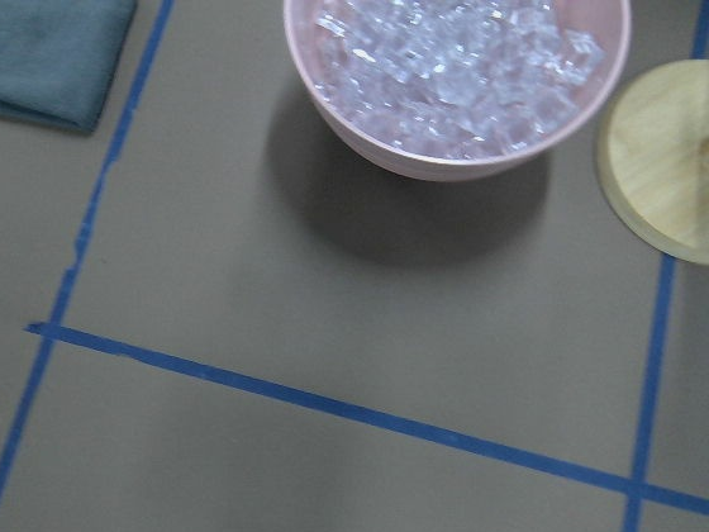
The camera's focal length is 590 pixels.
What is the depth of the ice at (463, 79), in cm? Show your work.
Physical size: about 16.3 cm
Edge pixels: (320, 79), (588, 79)
Size in the image = 588 - 320 = 268 px
Distance = focal length * physical size / size in the image = 590 * 16.3 / 268 = 35.9 cm
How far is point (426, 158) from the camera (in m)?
0.326
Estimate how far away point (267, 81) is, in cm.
44.4
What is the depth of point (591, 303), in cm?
39.8
